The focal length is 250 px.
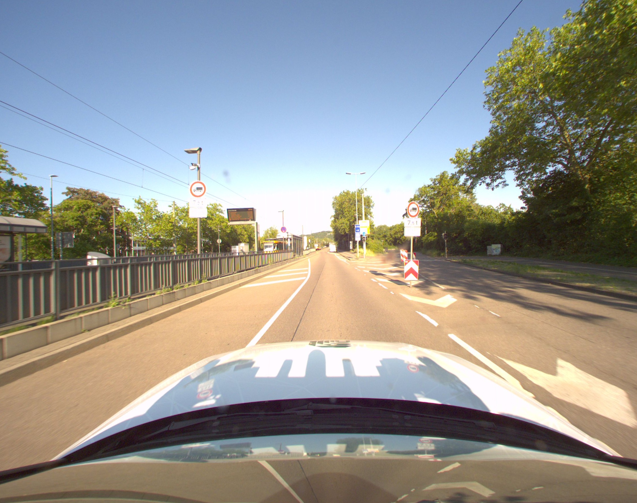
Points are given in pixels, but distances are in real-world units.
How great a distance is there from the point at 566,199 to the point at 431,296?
17.2m

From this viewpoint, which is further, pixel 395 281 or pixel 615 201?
pixel 615 201

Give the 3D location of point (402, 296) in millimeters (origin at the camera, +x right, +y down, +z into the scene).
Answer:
(2768, 1443, 8239)

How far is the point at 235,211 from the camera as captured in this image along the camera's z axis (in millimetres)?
15265

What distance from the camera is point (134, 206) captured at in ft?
140

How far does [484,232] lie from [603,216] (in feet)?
68.1

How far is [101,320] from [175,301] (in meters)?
2.18

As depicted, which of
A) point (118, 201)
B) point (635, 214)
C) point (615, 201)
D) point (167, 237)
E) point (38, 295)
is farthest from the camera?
point (167, 237)

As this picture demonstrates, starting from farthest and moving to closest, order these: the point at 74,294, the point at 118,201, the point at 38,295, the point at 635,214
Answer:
1. the point at 118,201
2. the point at 635,214
3. the point at 74,294
4. the point at 38,295

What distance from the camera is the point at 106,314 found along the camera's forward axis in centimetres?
493

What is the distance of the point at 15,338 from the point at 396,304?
7.11 metres

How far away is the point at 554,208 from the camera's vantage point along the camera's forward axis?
17.3 m

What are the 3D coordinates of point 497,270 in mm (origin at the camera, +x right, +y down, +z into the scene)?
(10764, 1118, 14892)

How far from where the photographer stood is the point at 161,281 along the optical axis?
22.0 ft

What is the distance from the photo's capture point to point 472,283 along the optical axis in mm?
10707

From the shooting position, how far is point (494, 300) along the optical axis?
714 centimetres

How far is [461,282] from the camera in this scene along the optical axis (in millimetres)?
10879

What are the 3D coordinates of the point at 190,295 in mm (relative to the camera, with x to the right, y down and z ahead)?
(-3824, 1287, 7721)

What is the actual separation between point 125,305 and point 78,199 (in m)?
47.7

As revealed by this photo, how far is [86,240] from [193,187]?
3917 centimetres

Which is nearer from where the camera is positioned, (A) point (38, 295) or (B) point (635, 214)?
(A) point (38, 295)

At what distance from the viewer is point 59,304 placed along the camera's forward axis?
13.9 ft

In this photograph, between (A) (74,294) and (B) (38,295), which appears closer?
(B) (38,295)
